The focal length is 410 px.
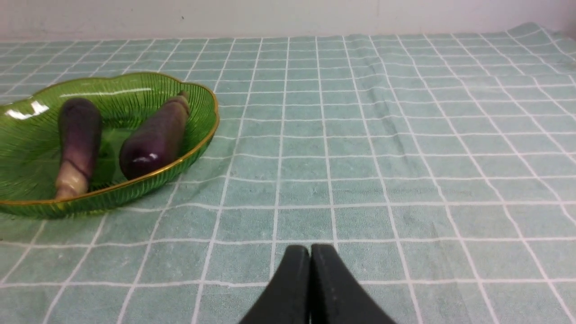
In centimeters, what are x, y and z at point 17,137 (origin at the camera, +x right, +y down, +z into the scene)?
(-28.9, -3.3, 42.3)

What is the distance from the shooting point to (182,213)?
344mm

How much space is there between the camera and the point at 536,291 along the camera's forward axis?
0.898ft

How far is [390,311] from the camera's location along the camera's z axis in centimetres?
26.4

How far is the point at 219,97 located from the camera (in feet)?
1.75

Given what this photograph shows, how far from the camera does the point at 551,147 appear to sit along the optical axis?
417 mm

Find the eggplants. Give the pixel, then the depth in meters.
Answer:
(155, 137), 0.361 meters

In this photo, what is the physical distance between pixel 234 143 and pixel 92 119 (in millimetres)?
140

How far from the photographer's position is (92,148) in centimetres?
38.0

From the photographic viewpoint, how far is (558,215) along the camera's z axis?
334mm

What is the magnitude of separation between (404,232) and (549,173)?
16.8 centimetres

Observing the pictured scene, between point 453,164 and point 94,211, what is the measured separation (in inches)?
12.96

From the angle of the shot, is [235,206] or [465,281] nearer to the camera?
[465,281]

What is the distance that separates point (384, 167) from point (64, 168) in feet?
0.94

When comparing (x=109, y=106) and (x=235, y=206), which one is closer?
(x=235, y=206)

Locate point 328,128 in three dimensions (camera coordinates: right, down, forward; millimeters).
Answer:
(36, -46, 459)

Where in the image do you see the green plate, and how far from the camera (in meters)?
[27, 144], 0.427 meters

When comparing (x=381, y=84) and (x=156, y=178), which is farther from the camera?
(x=381, y=84)

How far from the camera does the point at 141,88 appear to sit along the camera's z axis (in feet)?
1.59
